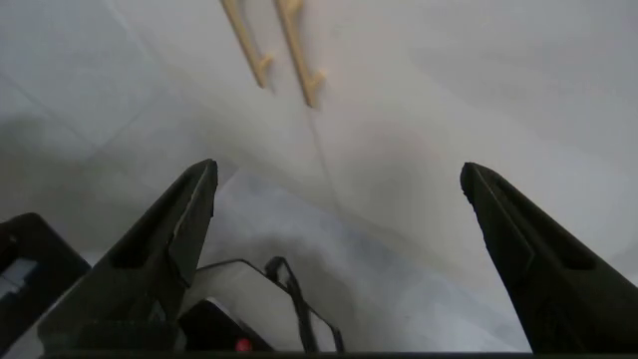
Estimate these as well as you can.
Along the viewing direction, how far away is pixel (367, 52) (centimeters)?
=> About 25.8 cm from the camera.
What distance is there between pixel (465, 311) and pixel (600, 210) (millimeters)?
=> I'd say 564 mm.
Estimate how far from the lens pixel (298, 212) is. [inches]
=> 36.9 in or so.
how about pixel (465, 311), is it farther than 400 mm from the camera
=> yep
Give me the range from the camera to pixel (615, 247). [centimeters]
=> Around 26.2 cm.
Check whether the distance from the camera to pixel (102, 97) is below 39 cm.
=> nope
